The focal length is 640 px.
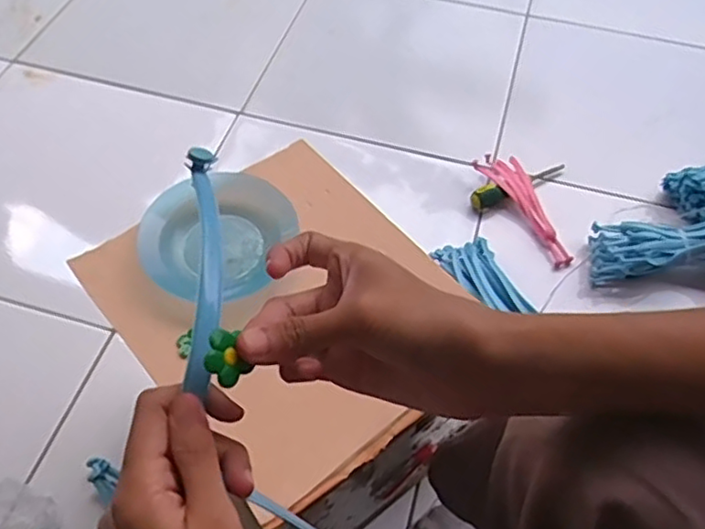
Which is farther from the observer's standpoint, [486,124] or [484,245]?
[486,124]

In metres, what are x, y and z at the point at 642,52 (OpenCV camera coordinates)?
(0.494, -0.361, 1.073)

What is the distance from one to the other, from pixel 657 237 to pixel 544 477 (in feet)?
1.875

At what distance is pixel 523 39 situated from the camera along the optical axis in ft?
3.790

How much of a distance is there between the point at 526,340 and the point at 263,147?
77.5 centimetres

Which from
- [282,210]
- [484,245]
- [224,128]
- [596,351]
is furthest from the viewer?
[224,128]

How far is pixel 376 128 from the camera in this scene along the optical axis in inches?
62.79

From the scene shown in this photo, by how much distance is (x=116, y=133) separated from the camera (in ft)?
3.210

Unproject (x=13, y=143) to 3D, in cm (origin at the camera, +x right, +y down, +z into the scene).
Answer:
(-51.0, -18.2, 96.5)

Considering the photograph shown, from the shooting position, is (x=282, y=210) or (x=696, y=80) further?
(x=696, y=80)

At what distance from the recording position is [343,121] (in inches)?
63.10

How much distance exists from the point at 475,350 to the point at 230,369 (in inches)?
3.90

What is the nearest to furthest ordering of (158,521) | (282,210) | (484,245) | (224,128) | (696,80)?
(158,521), (282,210), (484,245), (224,128), (696,80)

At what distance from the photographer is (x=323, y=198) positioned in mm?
575

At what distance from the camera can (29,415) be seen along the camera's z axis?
751 millimetres

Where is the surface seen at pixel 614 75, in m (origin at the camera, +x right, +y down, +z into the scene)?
(0.477, -0.343, 1.144)

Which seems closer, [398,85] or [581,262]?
[581,262]

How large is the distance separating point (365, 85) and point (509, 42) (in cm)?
39.7

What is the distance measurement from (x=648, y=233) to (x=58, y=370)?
2.441 feet

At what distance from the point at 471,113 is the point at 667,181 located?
25.61 inches

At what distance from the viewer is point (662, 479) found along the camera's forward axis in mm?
290

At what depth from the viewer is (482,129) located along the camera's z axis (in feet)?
4.796

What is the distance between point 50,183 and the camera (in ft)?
3.212
